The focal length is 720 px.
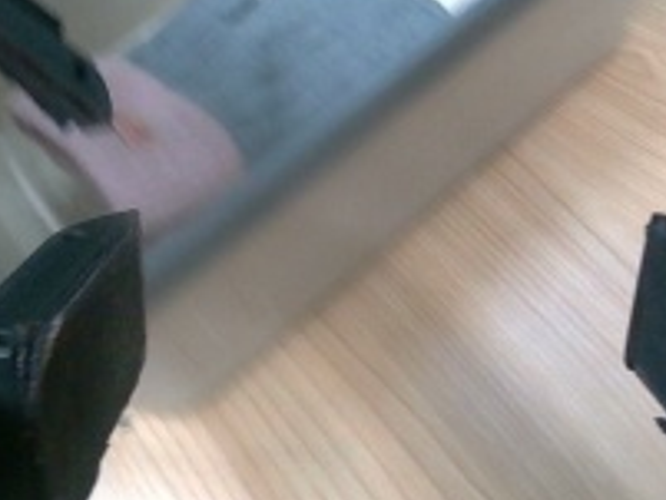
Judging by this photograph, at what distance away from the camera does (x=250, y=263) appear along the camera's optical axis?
0.200 metres

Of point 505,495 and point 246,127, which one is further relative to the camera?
point 246,127

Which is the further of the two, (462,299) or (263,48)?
(263,48)

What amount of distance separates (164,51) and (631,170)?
7.34 inches

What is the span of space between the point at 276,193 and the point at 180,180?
70 millimetres

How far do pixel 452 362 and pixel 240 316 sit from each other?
0.071 meters

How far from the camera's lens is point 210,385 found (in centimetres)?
23.7

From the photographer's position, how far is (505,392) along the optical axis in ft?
0.744

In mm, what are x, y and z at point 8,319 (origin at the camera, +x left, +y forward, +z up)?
(31, 69, -7)

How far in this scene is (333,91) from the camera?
0.870ft

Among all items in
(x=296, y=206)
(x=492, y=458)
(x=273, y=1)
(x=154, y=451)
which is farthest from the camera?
(x=273, y=1)

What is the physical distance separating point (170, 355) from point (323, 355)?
0.190 feet

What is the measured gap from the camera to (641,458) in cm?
21.0

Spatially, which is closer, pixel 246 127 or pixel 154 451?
pixel 154 451

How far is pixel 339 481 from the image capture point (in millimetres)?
223

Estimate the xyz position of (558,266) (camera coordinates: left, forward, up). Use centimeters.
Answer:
(-7.6, 24.4, -0.5)

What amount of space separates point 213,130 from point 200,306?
0.081 m

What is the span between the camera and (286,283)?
223 millimetres

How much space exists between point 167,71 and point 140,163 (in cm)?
6.2

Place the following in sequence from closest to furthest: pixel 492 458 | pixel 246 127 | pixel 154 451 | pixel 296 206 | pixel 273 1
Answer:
1. pixel 296 206
2. pixel 492 458
3. pixel 154 451
4. pixel 246 127
5. pixel 273 1

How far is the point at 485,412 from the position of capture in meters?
0.225

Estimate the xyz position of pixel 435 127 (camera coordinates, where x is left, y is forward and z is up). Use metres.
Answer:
(-0.031, 0.221, 0.038)

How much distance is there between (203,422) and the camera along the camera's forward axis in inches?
9.49
